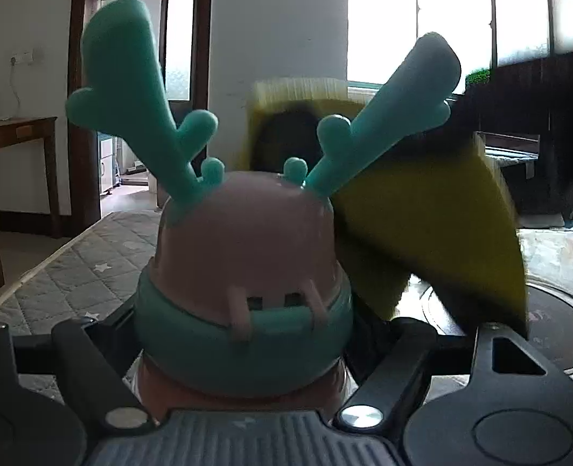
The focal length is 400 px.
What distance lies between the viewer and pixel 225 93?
2.128m

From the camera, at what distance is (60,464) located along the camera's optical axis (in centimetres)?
4.5

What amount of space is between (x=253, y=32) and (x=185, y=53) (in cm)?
68.6

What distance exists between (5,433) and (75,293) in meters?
0.421

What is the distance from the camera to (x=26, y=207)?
7.531ft

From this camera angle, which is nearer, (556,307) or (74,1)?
(556,307)

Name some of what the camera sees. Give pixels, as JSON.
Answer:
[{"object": "pink container", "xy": [245, 240]}]

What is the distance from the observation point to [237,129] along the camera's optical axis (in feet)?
7.078

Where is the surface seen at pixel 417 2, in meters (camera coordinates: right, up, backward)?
(1.043, 1.716, -2.569)

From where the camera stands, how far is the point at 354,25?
2.612 metres

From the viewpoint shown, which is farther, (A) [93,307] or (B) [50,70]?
(B) [50,70]

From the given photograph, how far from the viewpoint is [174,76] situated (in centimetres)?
271.0

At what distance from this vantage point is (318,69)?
2.093 meters

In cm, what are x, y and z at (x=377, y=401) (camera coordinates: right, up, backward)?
(1.8, -3.2, -7.0)

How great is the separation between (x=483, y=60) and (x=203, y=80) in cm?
219.1

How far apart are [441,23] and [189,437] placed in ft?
10.722

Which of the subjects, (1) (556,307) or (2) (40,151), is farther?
(2) (40,151)

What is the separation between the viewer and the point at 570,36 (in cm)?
238.7
